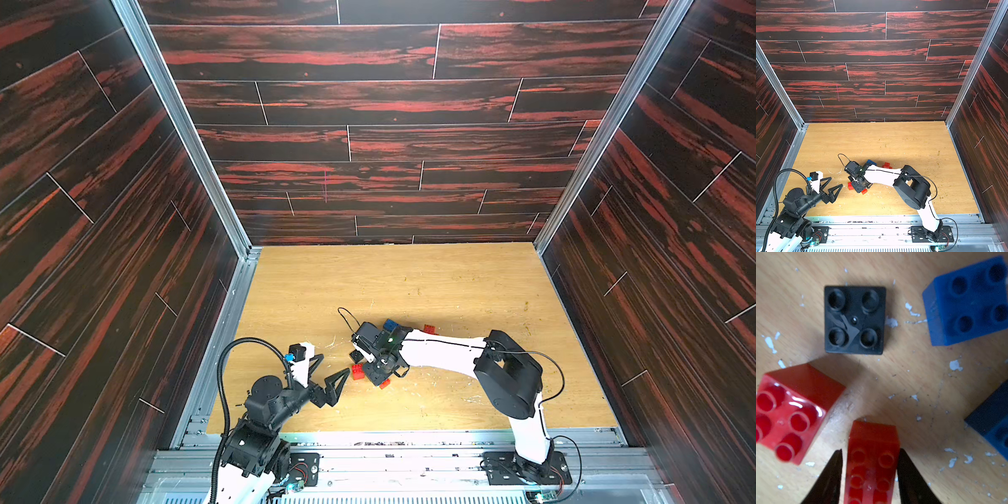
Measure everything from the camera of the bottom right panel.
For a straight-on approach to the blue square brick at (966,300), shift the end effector 4.8 centimetres to the right and 8.8 centimetres up.
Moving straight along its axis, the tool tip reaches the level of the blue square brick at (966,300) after 1.4 centimetres.
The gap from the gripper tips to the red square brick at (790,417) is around 6.0 centimetres.
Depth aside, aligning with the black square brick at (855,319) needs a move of 0.6 centimetres to the left and 8.0 centimetres up.
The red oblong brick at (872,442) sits 2.2 centimetres from the gripper's fingertips.
